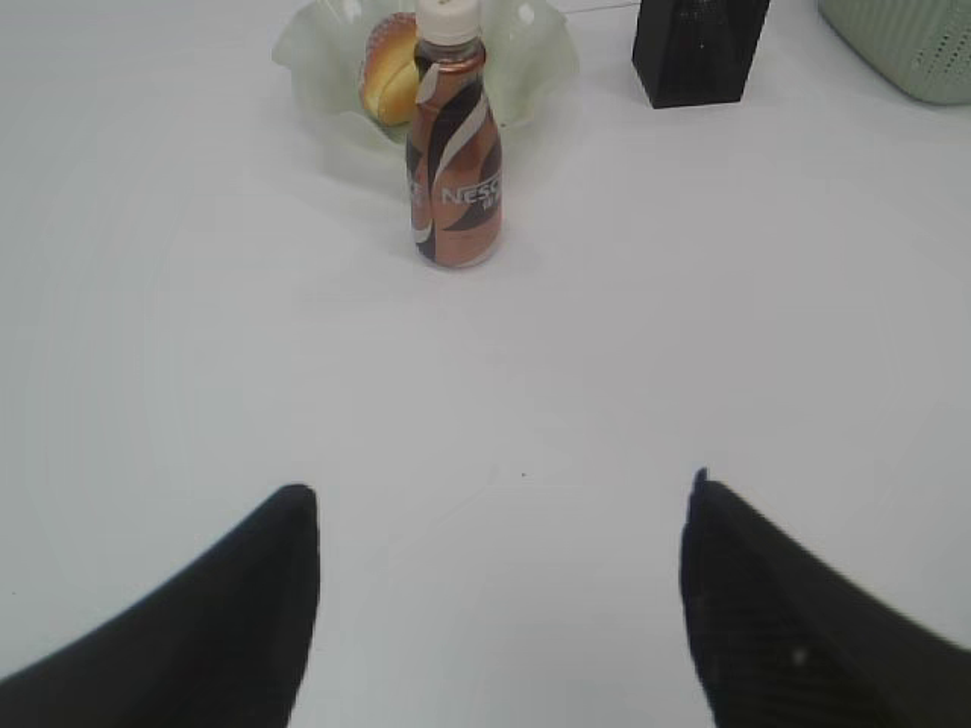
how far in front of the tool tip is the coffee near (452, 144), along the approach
12.6 inches
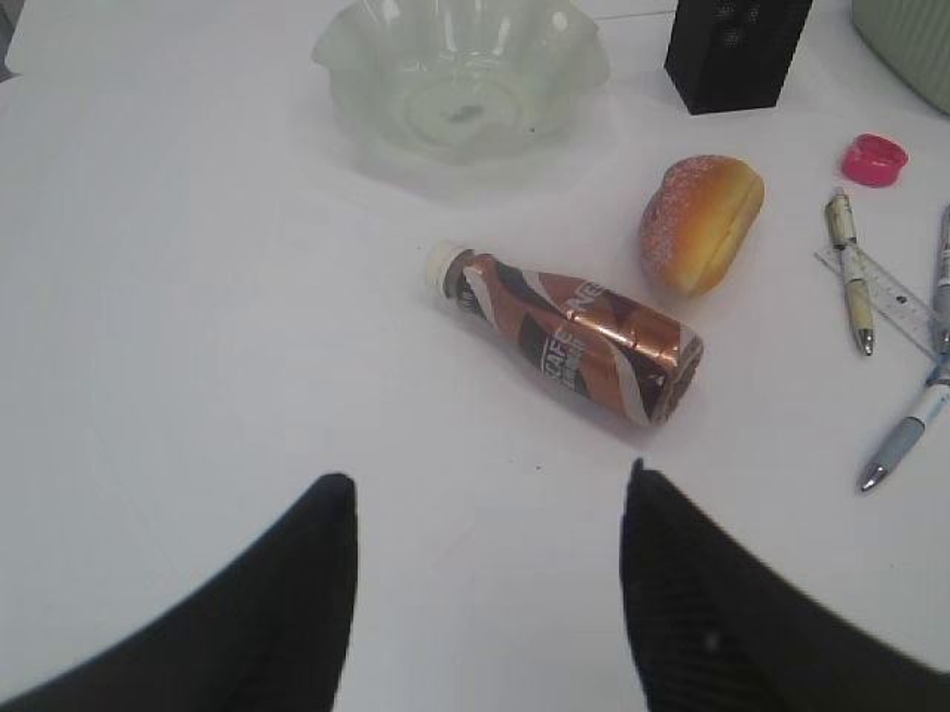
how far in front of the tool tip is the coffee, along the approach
10.0 inches
